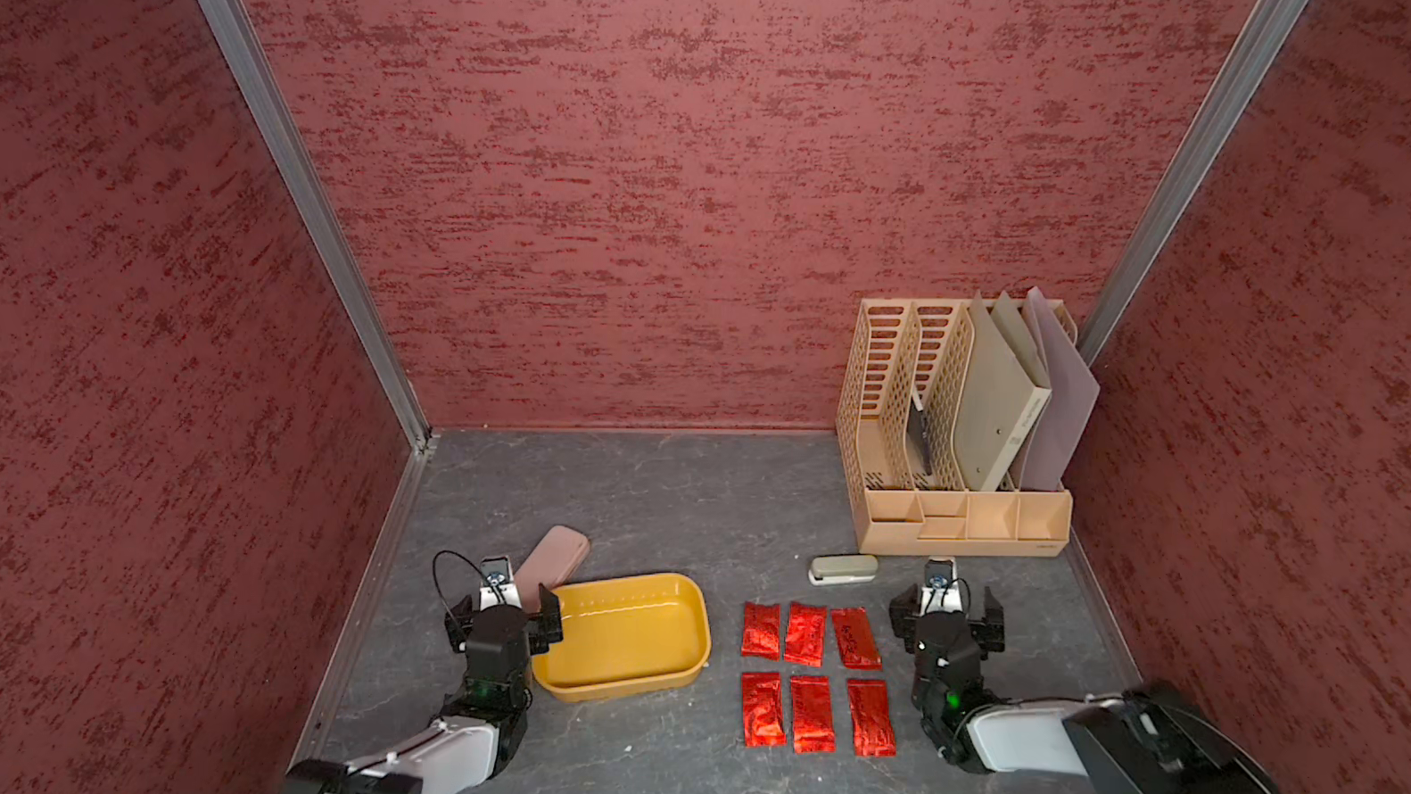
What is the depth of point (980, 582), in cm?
104.4
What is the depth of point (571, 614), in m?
0.973
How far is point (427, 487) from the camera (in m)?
1.159
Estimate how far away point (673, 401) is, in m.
1.218
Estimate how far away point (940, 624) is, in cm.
72.4
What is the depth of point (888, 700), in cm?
90.2
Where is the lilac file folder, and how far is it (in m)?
(1052, 454), 1.028 m
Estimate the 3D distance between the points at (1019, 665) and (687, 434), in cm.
68.2
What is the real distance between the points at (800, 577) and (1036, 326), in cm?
52.2
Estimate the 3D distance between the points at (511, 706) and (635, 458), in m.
0.587
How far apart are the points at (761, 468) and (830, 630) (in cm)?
34.3
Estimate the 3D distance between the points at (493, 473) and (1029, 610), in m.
0.929
